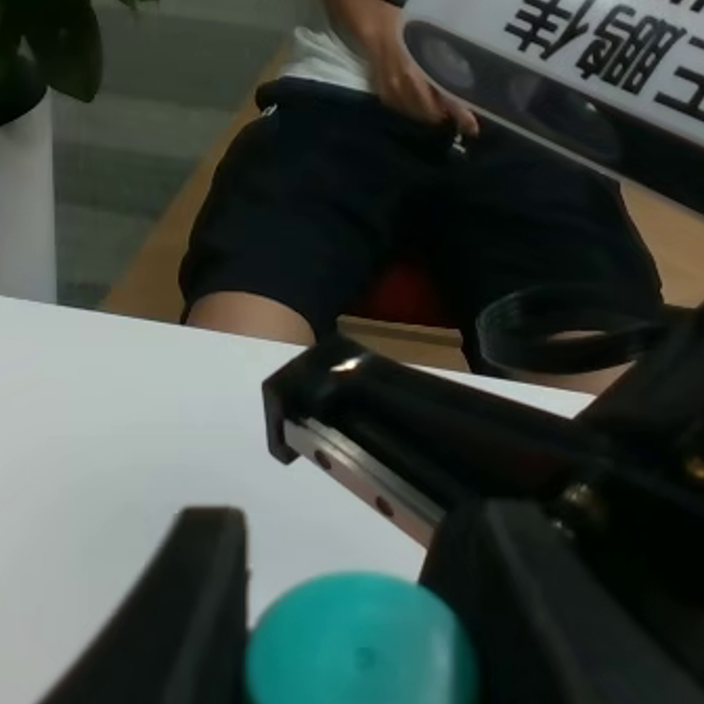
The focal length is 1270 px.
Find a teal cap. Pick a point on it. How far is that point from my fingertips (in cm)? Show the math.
Where the fingertips would meet: pixel (359, 595), depth ≈ 12.4 cm
Teal cap: pixel (361, 661), depth ≈ 10.9 cm
Ahead = object depth − fingertip depth = 10.9 − 12.4 = -1.5 cm
Right of the fingertips ≈ 0.0 cm
Down from the fingertips ≈ 0.2 cm
Distance = √(ahead² + right² + down²) = √((-1.5)² + 0.0² + 0.2²) = 1.5 cm
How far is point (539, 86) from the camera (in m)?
0.198
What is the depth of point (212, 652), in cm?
9.6
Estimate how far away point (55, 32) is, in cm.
143.9
